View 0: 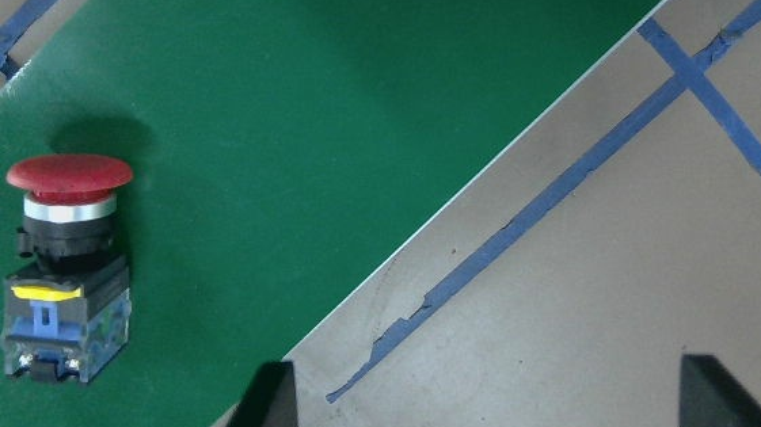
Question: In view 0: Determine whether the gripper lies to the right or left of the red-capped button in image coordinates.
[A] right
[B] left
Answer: A

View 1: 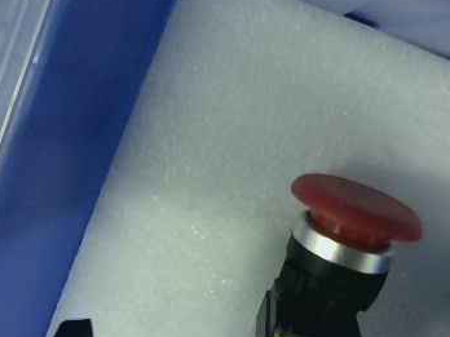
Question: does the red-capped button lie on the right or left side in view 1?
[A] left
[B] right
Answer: B

